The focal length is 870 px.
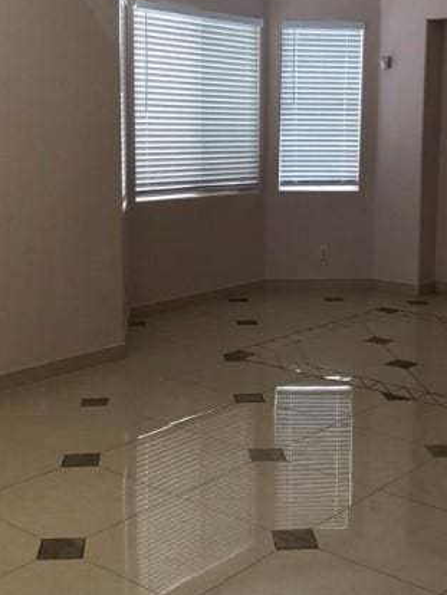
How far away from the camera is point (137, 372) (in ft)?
17.7

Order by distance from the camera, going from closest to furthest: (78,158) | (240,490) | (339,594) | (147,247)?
(339,594) < (240,490) < (78,158) < (147,247)

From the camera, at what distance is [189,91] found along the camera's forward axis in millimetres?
6886

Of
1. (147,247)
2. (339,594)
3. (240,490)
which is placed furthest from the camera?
(147,247)

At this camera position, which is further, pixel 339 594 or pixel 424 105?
pixel 424 105

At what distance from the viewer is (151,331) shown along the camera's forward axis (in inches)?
252

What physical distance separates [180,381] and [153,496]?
5.19 feet

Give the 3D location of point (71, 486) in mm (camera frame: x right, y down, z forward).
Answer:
(-644, 797, 3771)

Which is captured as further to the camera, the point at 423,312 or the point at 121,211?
the point at 423,312

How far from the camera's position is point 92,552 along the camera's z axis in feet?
10.6

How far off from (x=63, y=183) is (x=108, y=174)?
35cm

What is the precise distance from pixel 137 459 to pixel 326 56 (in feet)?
15.4

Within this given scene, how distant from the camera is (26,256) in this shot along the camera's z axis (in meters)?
5.03

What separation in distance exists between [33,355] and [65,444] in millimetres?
1045

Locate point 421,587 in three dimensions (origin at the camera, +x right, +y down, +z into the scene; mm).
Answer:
(671, 975, 2966)

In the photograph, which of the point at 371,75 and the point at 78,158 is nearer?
the point at 78,158

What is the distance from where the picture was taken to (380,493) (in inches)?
146

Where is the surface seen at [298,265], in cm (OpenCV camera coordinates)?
(68, -30, 790)

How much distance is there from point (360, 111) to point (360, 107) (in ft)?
0.13

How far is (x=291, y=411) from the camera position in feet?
15.4

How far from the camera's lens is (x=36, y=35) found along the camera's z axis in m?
4.86

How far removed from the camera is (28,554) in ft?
10.5

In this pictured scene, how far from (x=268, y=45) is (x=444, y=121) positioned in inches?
67.2
